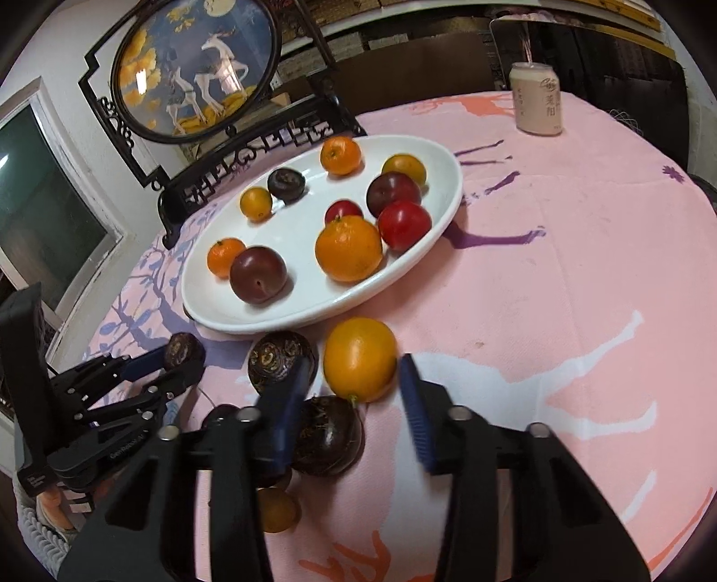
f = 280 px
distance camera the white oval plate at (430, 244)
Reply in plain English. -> Around 13.8 cm.
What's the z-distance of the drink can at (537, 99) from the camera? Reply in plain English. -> 20.1 cm, roughly.
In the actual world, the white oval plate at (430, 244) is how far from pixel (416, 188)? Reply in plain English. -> My estimate is 5.8 cm.
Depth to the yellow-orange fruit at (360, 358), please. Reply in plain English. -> Its depth is about 11.5 cm.
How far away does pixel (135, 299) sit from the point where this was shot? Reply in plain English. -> It's about 34.7 cm away.
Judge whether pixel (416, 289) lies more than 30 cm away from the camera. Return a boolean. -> False
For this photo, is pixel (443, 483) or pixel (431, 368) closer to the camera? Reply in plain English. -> I'd say pixel (443, 483).
